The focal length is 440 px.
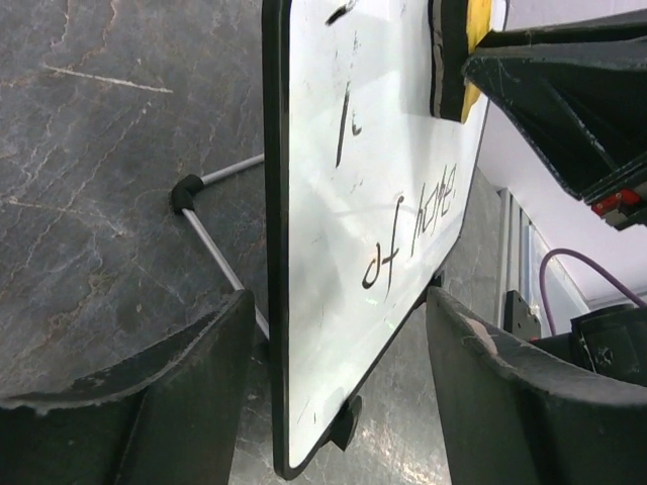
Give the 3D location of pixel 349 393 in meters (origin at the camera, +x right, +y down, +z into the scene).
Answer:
(0.014, 0.082, 0.237)

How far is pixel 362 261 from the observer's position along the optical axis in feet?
0.646

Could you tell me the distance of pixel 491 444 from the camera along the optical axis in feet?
0.237

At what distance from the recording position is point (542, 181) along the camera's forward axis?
25.21 inches

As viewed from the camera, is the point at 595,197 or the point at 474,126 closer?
the point at 595,197

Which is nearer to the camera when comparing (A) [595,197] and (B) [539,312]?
(A) [595,197]

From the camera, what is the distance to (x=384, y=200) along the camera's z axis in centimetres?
20.0

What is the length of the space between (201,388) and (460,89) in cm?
17.8

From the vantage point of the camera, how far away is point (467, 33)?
18.2 centimetres

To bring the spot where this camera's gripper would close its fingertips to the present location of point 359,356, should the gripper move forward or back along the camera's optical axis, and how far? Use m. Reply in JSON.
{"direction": "forward", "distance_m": 0.086}

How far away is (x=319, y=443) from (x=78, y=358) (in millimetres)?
117

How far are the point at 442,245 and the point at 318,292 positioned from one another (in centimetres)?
20.8

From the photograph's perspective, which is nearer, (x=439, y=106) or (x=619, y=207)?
(x=619, y=207)

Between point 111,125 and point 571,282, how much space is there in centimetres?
74.0

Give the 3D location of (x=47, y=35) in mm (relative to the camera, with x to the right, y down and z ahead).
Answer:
(-140, -105, 227)

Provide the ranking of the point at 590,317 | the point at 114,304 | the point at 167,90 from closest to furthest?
the point at 114,304, the point at 167,90, the point at 590,317

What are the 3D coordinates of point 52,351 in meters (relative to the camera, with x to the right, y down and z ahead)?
(-0.109, 0.044, 0.179)

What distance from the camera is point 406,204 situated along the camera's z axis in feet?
0.757

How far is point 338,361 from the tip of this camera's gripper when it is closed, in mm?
68

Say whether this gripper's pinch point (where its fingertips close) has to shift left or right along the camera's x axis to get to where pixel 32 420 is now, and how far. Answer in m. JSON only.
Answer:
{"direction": "left", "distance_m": 0.034}

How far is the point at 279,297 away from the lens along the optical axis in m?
0.142

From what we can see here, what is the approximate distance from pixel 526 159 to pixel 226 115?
489 millimetres

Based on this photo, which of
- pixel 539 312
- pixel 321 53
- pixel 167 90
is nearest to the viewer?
pixel 321 53

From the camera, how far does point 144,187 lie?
23.4cm

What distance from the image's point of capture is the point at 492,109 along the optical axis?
57.7 centimetres

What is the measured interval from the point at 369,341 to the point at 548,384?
0.583 ft

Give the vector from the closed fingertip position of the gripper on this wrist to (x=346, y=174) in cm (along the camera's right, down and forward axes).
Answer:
(0.3, -4.4, 0.9)
